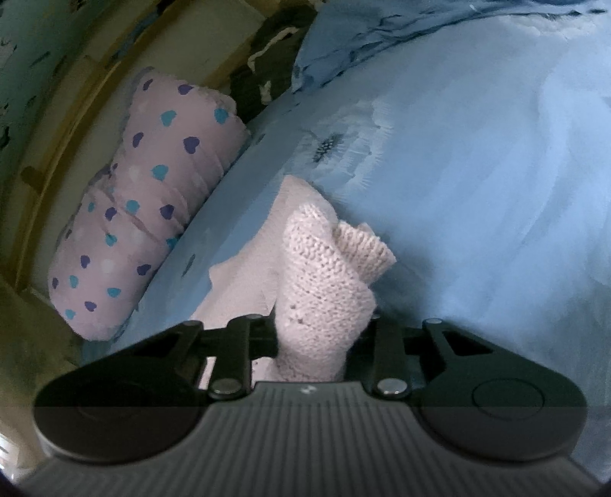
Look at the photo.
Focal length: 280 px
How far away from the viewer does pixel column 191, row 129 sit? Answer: approximately 60.4 centimetres
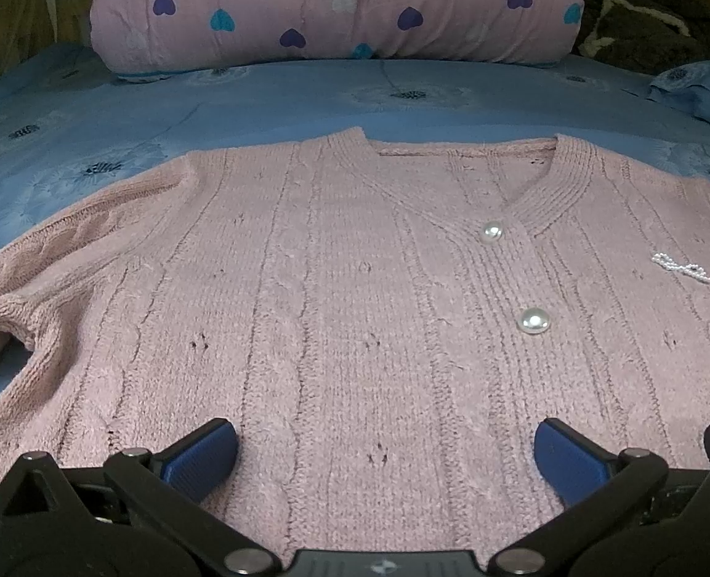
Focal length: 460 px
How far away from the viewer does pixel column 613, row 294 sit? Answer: approximately 18.8 centimetres
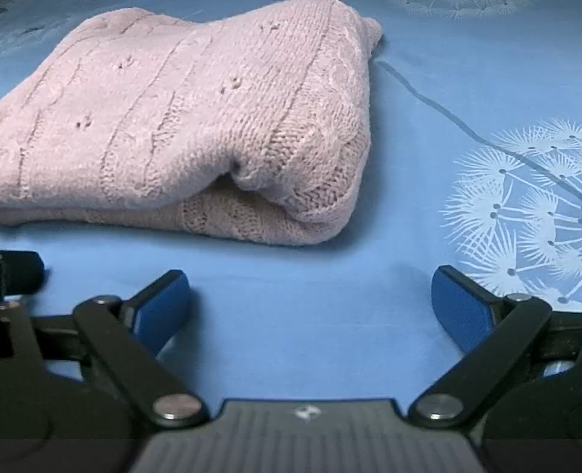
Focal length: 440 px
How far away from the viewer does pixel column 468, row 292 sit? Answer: approximately 11.1 centimetres
